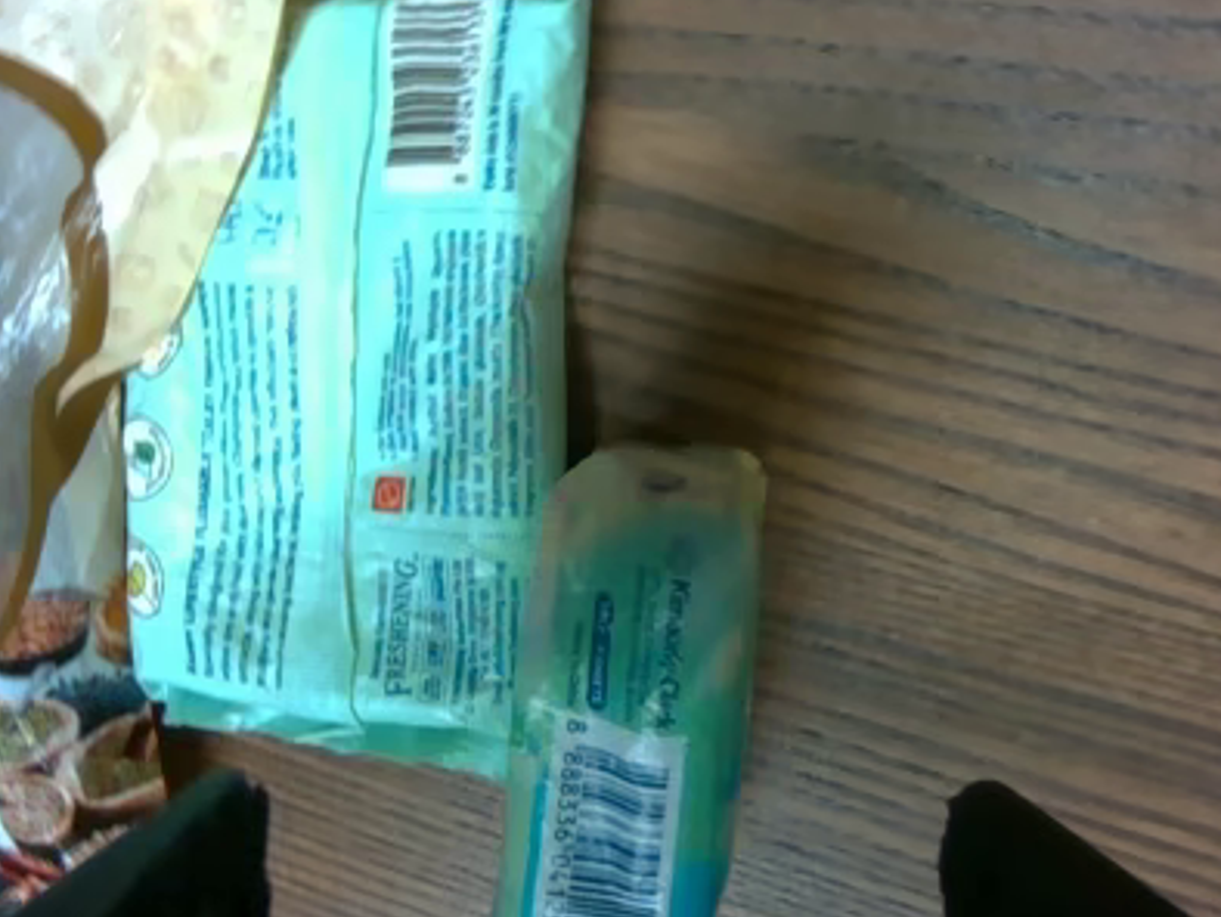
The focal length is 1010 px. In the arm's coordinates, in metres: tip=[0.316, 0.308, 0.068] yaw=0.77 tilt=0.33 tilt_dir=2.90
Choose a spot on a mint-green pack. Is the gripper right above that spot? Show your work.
Mint-green pack: at (348, 391)
Where the gripper would land: (667, 729)
Gap right in the image ≈ -0.054 m
Gap up in the image ≈ 0.035 m
Image right, in the arm's axes = (cos(yaw), sin(yaw)) = (cos(0.77), sin(0.77)) = (0.718, 0.696)
Image up, in the arm's axes = (-sin(yaw), cos(yaw)) = (-0.696, 0.718)
Move = gap right · image right + gap up · image up = -0.054 · (0.718, 0.696) + 0.035 · (-0.696, 0.718) = (-0.063, -0.012) m
Goal = tip + move = (0.316, 0.308) + (-0.063, -0.012) = (0.253, 0.296) m
Distance to move = √((-0.063)² + (-0.012)²) = 0.064 m
Lined up (within 0.02 m)? 0.064 ≥ 0.02, so no
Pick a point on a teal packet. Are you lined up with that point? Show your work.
Teal packet: at (636, 652)
Where the gripper would land: (667, 729)
Gap right in the image ≈ -0.004 m
Gap up in the image ≈ 0.009 m
Image right, in the arm's axes = (cos(yaw), sin(yaw)) = (cos(0.77), sin(0.77)) = (0.718, 0.696)
Image up, in the arm's axes = (-sin(yaw), cos(yaw)) = (-0.696, 0.718)
Move = gap right · image right + gap up · image up = -0.004 · (0.718, 0.696) + 0.009 · (-0.696, 0.718) = (-0.009, 0.004) m
Goal = tip + move = (0.316, 0.308) + (-0.009, 0.004) = (0.307, 0.312) m
Distance to move = √((-0.009)² + 0.004²) = 0.010 m
Lined up (within 0.02 m)? 0.010 < 0.02, so yes
